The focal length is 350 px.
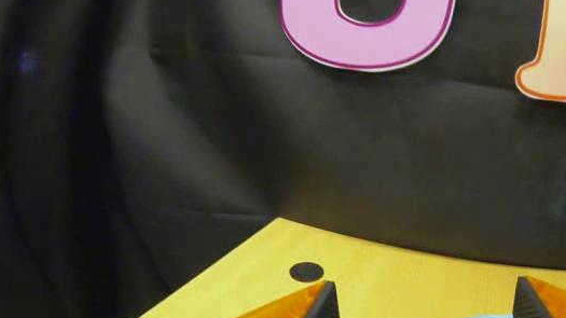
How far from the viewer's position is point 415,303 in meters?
0.39

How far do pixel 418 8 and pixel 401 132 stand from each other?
19.4 cm

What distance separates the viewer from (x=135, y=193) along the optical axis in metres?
0.75

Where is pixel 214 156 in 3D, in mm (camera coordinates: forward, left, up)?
(631, 130, 3)

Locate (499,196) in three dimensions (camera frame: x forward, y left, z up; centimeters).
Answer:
(40.8, -29.6, -6.5)

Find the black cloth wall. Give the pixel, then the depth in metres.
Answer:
(428, 157), 0.442 metres

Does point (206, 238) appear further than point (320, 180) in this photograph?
Yes

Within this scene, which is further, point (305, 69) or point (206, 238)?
point (206, 238)

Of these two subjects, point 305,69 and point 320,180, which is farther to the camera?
point 320,180

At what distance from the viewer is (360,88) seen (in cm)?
45.6

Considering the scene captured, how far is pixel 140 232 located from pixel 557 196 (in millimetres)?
868

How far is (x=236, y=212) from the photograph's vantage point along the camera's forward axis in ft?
2.13

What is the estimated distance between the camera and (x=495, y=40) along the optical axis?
344 millimetres

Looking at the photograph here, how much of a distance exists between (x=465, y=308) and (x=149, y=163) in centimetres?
64.2

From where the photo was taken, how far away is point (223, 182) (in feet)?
2.10

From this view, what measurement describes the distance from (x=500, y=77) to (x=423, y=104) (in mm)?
111

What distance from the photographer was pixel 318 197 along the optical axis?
0.56 metres

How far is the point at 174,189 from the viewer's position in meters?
0.68
